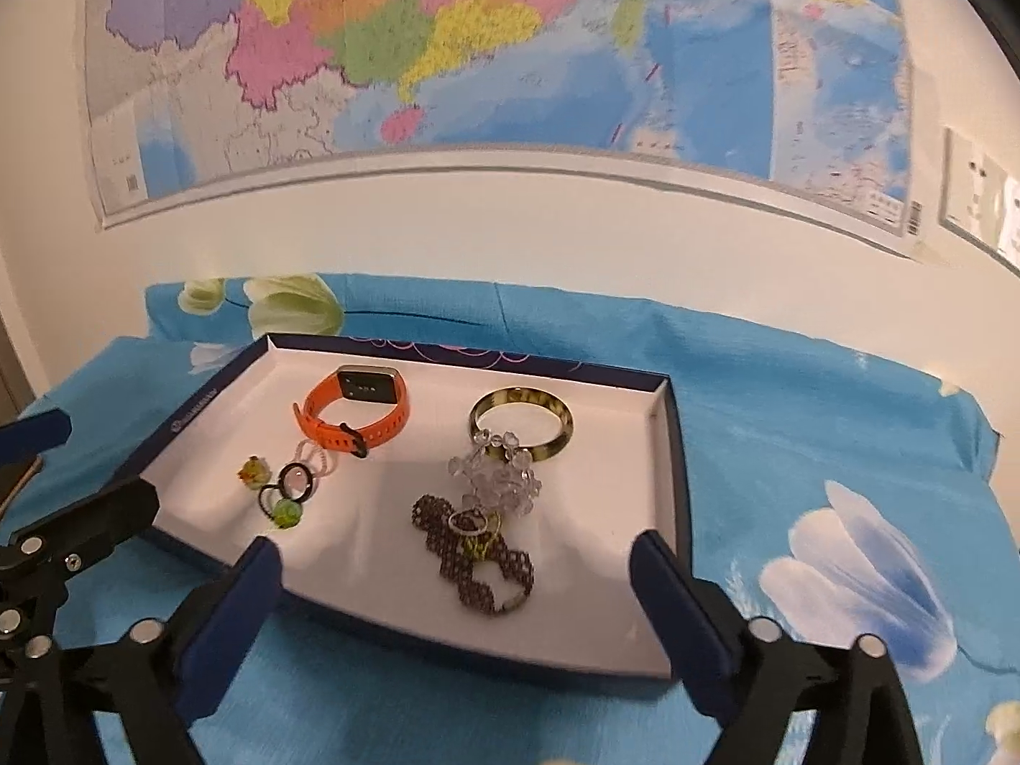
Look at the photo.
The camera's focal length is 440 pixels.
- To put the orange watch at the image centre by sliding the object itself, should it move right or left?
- right
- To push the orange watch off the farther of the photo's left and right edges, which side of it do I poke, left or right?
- left
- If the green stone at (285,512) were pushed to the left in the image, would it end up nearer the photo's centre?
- no
